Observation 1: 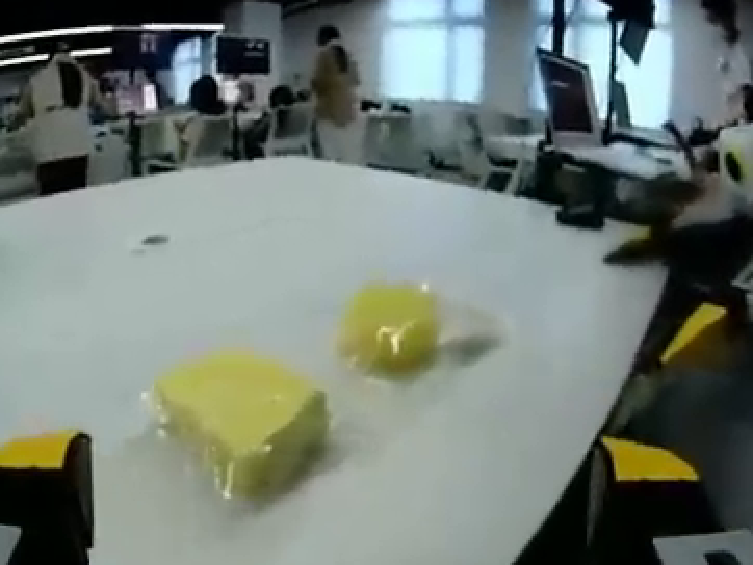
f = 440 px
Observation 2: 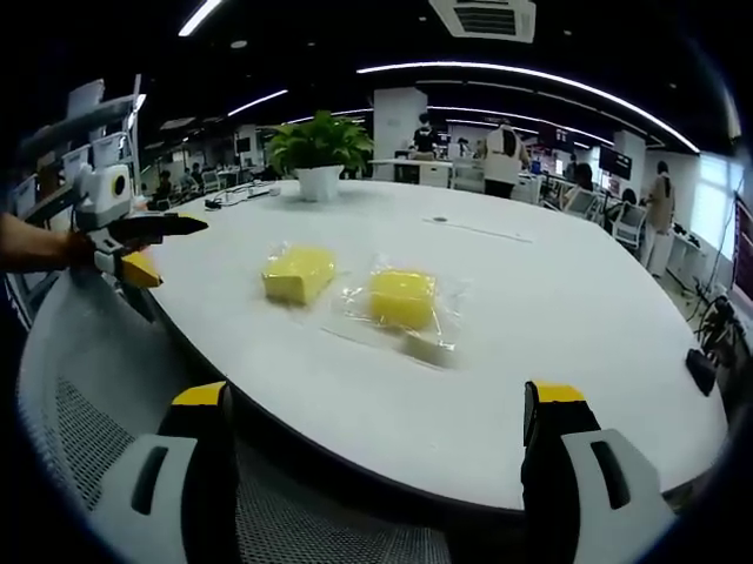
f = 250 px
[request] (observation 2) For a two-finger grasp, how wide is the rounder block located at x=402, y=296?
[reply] about 7.2 centimeters
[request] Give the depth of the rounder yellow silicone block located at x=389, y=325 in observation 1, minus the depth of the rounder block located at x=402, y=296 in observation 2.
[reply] 6.5 centimeters
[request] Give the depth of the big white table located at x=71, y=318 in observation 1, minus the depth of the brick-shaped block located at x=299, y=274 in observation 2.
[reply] 8.0 centimeters
